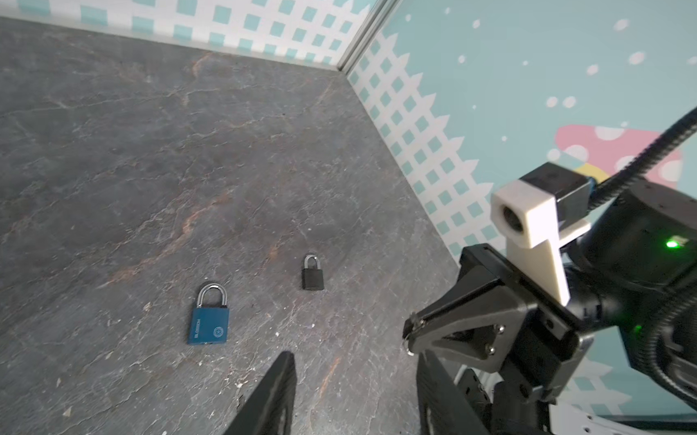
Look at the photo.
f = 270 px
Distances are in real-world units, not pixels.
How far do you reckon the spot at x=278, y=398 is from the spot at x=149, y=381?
11.1 inches
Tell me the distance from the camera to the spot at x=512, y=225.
7.0 inches
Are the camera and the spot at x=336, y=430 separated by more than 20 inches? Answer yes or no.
no
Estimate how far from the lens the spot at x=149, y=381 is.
10.7 inches
